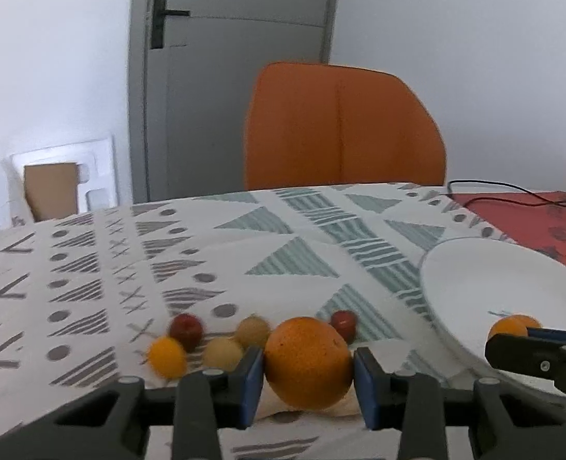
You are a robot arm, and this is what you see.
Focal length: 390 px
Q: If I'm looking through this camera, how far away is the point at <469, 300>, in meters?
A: 0.299
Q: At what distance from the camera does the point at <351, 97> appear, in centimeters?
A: 78.7
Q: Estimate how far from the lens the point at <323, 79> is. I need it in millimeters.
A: 759
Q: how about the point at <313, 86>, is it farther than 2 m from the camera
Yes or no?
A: No.
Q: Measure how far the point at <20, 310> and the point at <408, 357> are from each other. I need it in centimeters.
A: 30.3
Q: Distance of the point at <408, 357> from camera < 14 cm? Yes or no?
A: No.
